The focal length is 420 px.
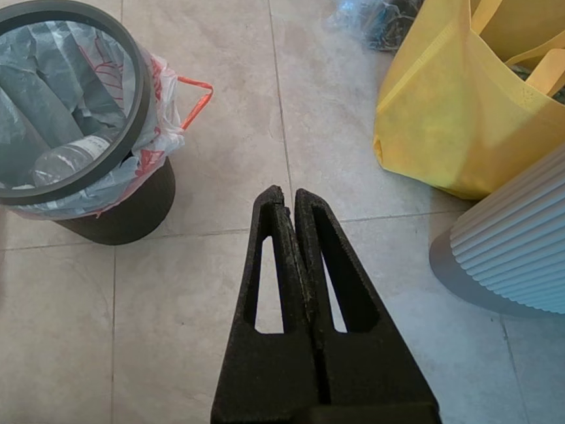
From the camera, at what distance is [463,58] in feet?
1.732

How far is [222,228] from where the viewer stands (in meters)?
0.711

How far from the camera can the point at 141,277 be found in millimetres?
677

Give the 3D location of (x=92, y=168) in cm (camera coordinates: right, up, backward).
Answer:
(-20.6, 4.6, -44.1)

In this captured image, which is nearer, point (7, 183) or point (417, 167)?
point (7, 183)

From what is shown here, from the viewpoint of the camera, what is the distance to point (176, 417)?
610 millimetres

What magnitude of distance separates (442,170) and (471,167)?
0.163 feet

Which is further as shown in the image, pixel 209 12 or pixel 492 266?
pixel 209 12

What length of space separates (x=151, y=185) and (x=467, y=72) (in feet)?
1.395

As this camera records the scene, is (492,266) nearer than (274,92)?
Yes

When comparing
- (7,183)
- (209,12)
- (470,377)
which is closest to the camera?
(7,183)

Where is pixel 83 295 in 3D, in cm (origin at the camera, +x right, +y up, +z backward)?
(-32.6, -13.7, -66.3)

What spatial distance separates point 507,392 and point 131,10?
3.143 ft

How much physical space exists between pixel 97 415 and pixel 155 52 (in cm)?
64.7

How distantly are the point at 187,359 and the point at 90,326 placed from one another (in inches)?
6.52

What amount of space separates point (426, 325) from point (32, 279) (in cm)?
64.4

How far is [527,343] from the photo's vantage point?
26.41 inches

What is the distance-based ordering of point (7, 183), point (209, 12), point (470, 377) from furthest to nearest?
point (209, 12) → point (470, 377) → point (7, 183)

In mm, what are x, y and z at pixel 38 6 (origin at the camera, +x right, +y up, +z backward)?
(-301, 253, -499)

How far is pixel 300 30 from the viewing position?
0.833 m

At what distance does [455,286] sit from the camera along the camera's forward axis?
661 millimetres

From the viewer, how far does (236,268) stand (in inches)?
27.01

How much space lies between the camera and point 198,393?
623 millimetres
